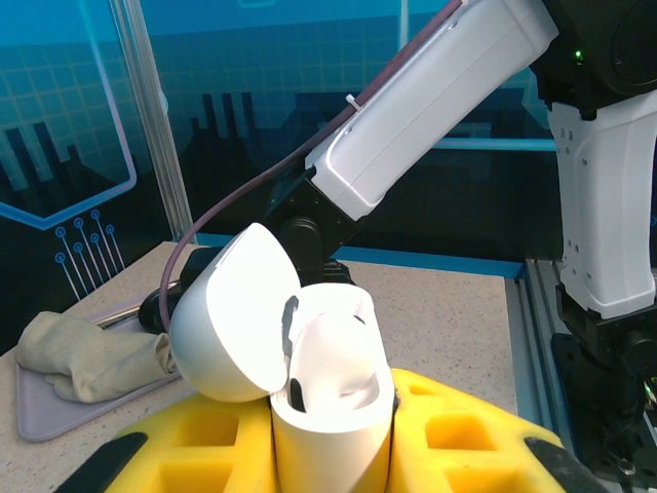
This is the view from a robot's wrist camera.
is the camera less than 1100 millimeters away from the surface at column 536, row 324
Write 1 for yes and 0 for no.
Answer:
1
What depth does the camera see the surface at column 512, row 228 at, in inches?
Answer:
Roughly 27.7 inches.
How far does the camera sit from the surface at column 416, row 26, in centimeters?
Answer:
Roughly 60.6 centimeters.
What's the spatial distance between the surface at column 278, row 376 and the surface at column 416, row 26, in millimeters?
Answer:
Roughly 663 millimeters.
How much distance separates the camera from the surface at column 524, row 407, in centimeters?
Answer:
Roughly 45.0 centimeters.
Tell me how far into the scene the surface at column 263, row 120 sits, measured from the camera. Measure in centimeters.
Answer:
Roughly 75.8 centimeters.
